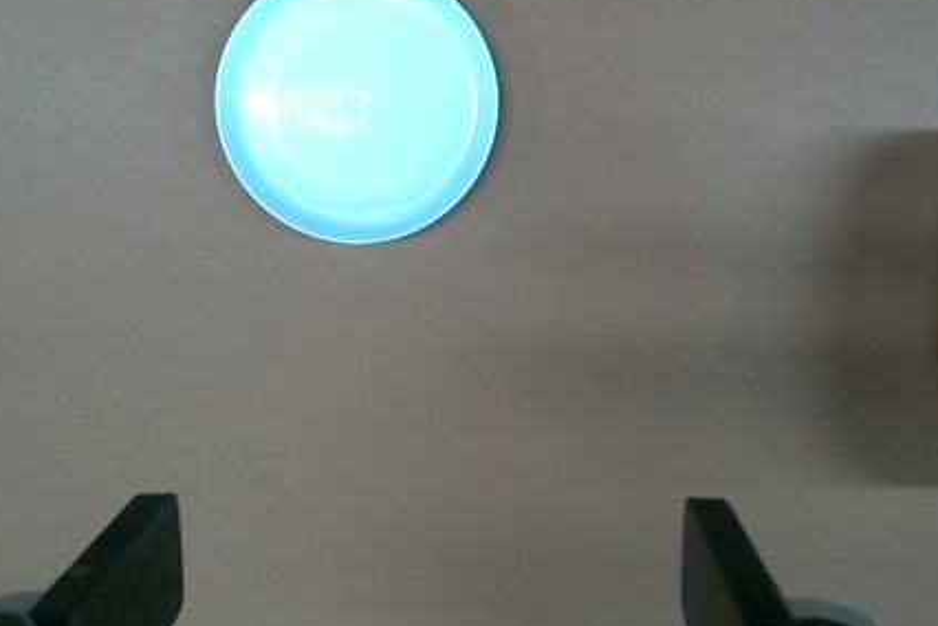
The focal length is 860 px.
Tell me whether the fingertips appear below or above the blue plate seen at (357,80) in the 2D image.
below
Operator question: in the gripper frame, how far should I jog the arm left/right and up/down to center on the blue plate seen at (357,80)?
left by 7.5 centimetres / up by 12.1 centimetres
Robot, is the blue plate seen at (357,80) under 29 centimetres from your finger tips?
no
